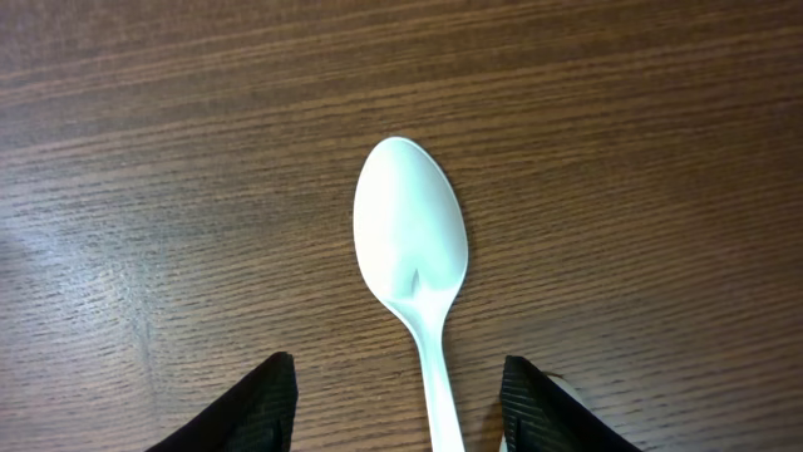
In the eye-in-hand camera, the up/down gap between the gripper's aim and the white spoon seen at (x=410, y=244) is 10 millimeters up.
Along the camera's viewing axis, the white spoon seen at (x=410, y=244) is 134 millimeters out.
